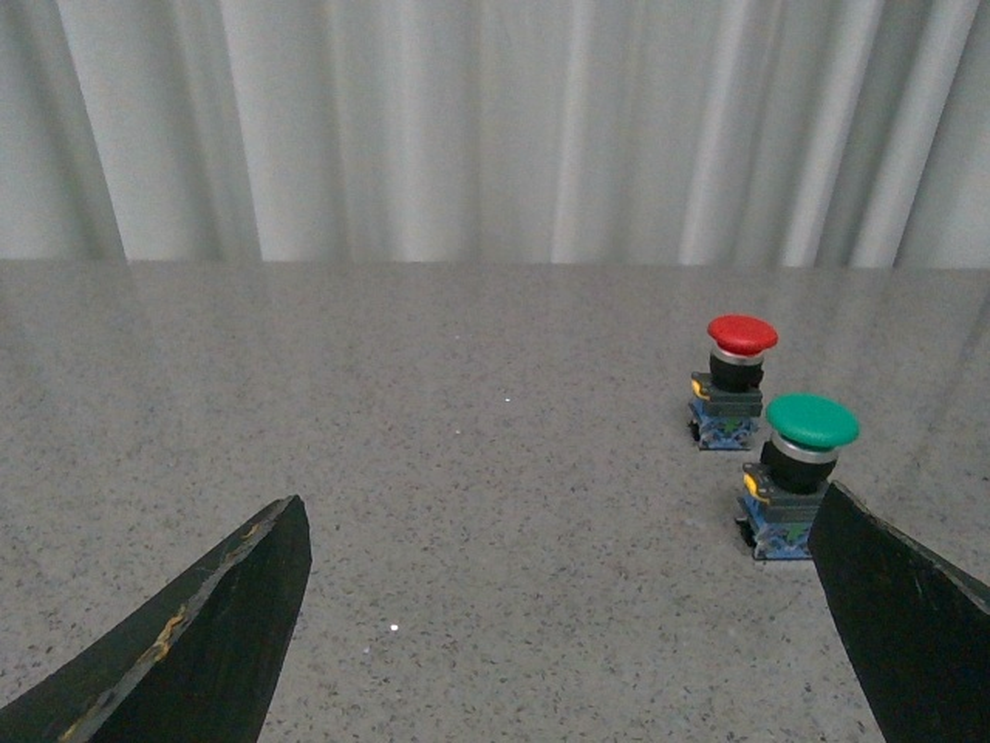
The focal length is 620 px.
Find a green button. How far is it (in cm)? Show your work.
Location: (812, 421)
Endpoints: (769, 421), (857, 421)
Size in pixels = 857 - 769 = 88 px
Real size: about 3.7 cm
Distance = focal length * real size / size in pixels = 620 * 3.7 / 88 = 26.1 cm
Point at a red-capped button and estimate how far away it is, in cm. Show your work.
Location: (740, 333)
Endpoints: (707, 330), (777, 340)
Size in pixels = sqrt((777 - 707)^2 + (340 - 330)^2) = 71 px
Real size: about 3.8 cm
Distance = focal length * real size / size in pixels = 620 * 3.8 / 71 = 33.2 cm
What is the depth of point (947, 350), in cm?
50.2
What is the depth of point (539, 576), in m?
0.288
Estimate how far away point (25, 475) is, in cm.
35.1
